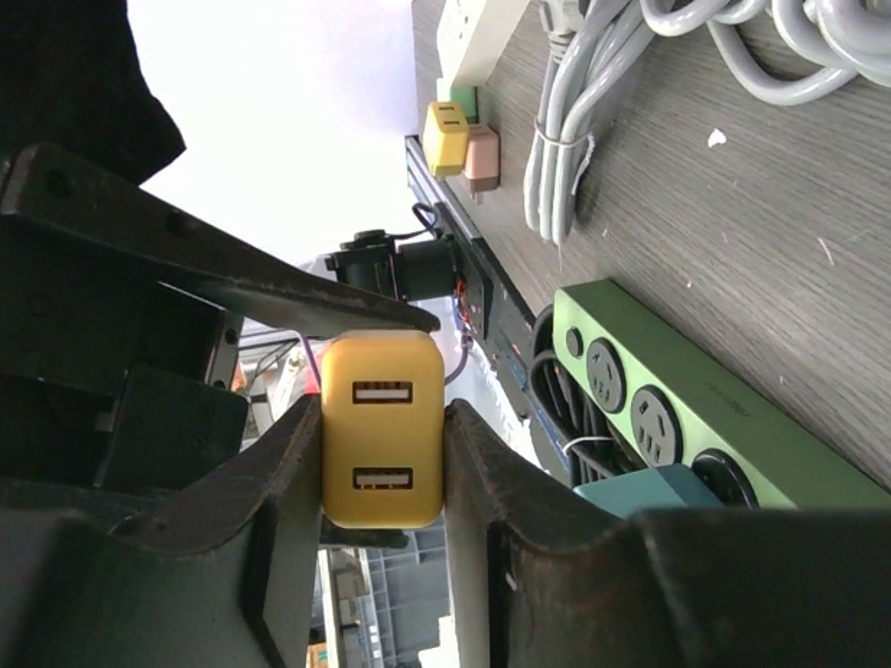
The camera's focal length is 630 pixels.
Question: Depth reading at the yellow plug at <446, 130>? Report lengths in cm.
Answer: 47.9

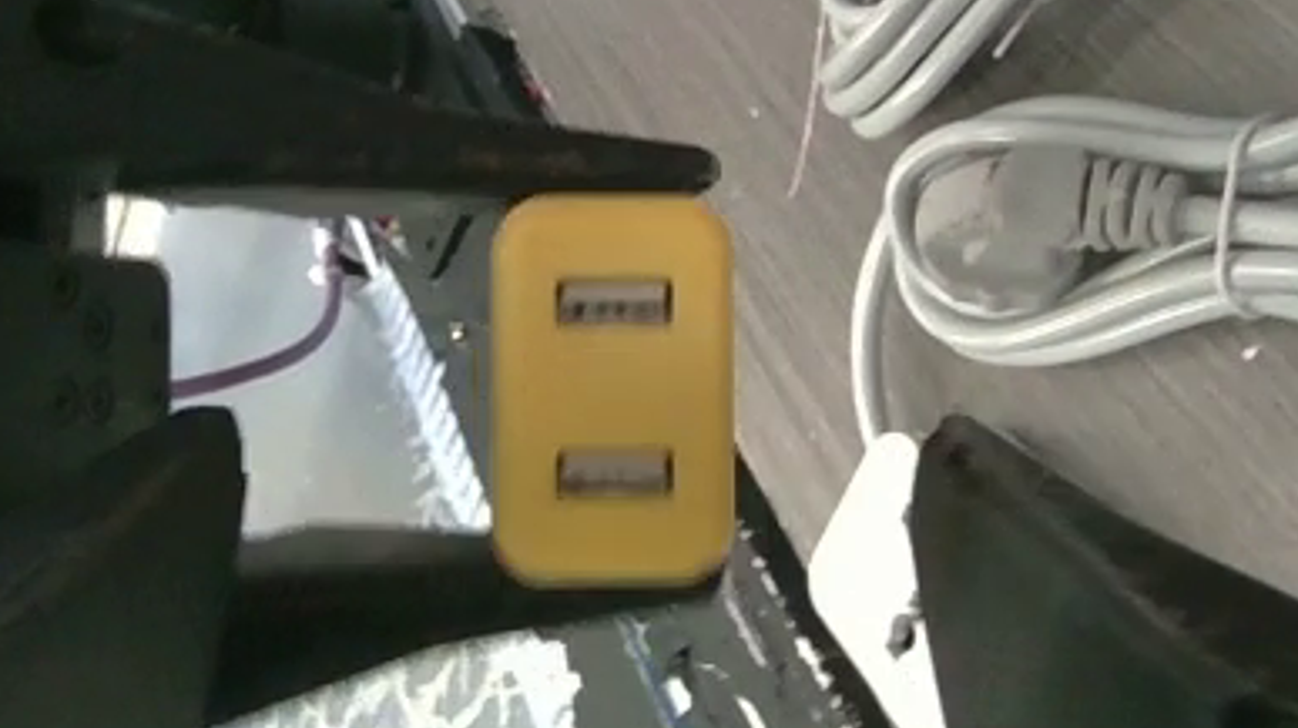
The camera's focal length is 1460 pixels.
Question: Depth reading at the yellow plug? Report lengths in cm.
Answer: 15.1

